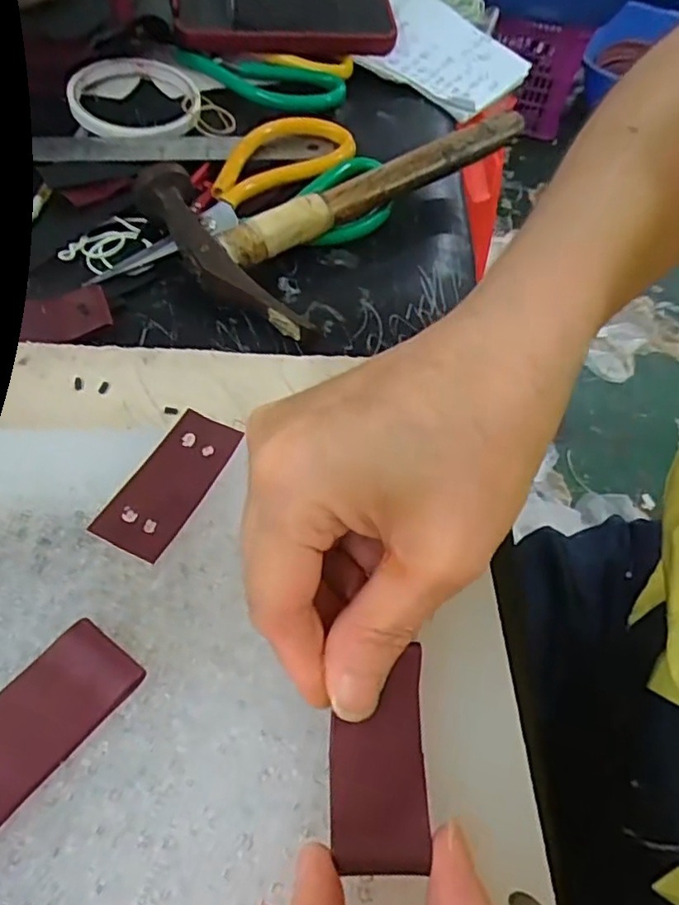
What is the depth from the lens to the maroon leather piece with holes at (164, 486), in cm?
22.9
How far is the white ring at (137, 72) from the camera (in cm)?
42.7
